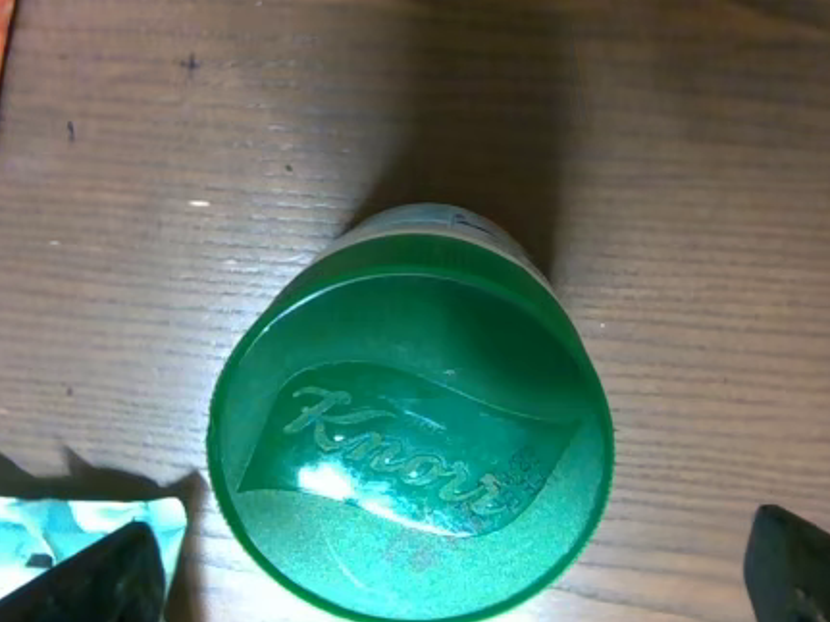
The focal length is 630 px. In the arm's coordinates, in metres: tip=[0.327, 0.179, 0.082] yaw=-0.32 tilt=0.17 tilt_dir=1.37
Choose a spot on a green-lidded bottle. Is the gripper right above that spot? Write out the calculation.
Green-lidded bottle: at (411, 434)
Spot straight below the gripper: (440, 549)
Offset right in the picture: about -0.005 m
Offset up in the picture: about 0.021 m
Picture right, in the arm's axes = (cos(yaw), sin(yaw)) = (cos(-0.32), sin(-0.32)) = (0.949, -0.315)
Picture up, in the arm's axes = (-sin(yaw), cos(yaw)) = (0.315, 0.949)
Move = offset right * picture right + offset up * picture up = -0.005 * (0.949, -0.315) + 0.021 * (0.315, 0.949) = (0.002, 0.022) m
Target = tip + move = (0.327, 0.179) + (0.002, 0.022) = (0.329, 0.201) m
Distance to move = sqrt(0.002^2 + 0.022^2) = 0.022 m
Lined up (within 0.02 m)? 0.022 >= 0.02, so no
